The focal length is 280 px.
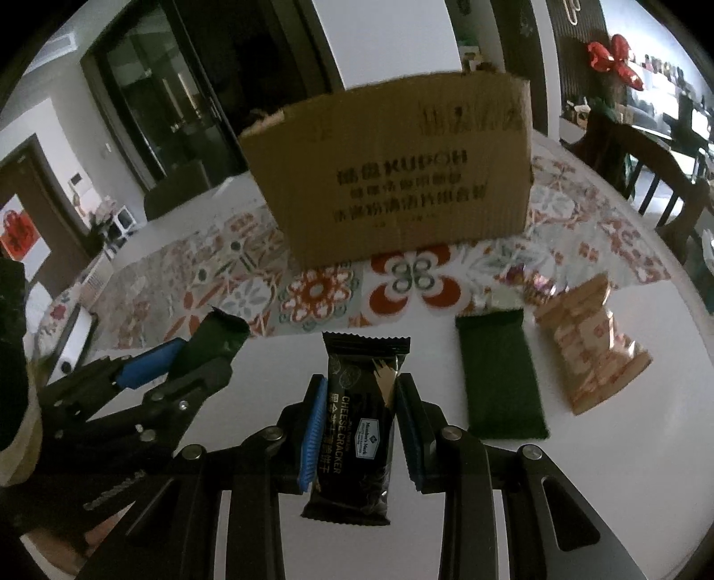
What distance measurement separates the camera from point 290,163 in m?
0.19

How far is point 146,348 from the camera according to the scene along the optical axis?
29.3cm

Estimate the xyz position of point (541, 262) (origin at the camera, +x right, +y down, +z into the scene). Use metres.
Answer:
(0.162, -0.040, 0.207)

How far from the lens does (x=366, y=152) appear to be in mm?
180

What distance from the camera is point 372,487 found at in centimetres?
9.9

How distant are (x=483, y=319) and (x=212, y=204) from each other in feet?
2.19

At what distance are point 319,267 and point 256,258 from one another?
0.11m

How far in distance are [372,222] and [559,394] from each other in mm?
199

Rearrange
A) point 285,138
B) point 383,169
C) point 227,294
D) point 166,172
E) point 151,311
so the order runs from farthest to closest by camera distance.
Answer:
point 166,172 → point 151,311 → point 227,294 → point 383,169 → point 285,138

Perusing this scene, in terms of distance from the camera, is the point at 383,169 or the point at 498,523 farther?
the point at 383,169

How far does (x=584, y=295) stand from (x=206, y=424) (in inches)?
12.30

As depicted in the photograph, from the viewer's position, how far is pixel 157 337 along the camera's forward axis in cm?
29.9

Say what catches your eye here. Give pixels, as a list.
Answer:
- red flower ornament (612,58)

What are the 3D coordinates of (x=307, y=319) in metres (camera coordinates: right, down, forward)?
(-0.048, 0.011, 0.240)

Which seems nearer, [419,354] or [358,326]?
[419,354]

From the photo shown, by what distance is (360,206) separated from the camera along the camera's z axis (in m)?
0.22

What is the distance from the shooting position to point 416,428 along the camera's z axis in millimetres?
79

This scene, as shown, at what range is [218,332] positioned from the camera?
0.13 metres
